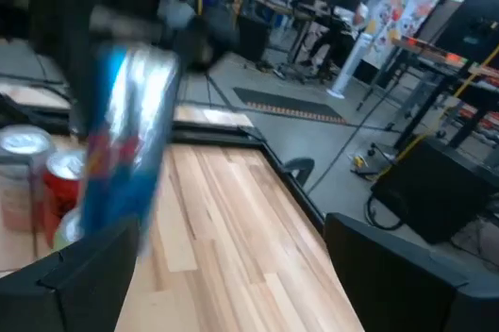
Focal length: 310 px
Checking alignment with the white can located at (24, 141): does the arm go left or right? left
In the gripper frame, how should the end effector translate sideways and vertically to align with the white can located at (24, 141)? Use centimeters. 21.9 to the left / 3.2 down
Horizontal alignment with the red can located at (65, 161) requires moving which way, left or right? left
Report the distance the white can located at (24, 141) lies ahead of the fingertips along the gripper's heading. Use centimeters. 23.8
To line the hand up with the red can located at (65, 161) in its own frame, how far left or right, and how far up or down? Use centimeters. 16.7 to the left / 5.1 down
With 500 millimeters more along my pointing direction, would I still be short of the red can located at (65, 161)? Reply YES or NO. NO
